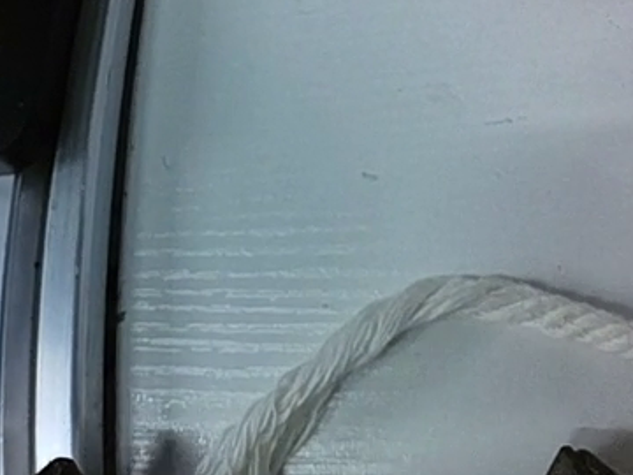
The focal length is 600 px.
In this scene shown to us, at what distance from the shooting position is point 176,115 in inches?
5.16

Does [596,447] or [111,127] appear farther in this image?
[111,127]

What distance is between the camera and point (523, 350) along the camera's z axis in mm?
108

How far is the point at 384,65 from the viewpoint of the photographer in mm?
126

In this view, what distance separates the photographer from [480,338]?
10.9 centimetres

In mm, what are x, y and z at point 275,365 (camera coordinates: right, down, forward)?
(-8, 24, 114)

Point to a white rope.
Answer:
(350, 340)

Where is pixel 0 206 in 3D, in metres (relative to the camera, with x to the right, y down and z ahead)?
(-0.069, -0.006, 0.120)

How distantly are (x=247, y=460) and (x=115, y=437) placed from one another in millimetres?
28

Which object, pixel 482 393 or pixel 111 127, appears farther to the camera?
pixel 111 127

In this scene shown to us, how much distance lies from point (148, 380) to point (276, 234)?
0.129 ft

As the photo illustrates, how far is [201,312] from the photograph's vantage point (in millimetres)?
119

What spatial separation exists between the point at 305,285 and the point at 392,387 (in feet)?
0.085

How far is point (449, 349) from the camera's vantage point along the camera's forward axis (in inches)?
4.33

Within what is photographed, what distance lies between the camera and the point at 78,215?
0.382 feet

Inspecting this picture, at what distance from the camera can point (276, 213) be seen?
0.122 meters

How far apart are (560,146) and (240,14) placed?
7.9 cm
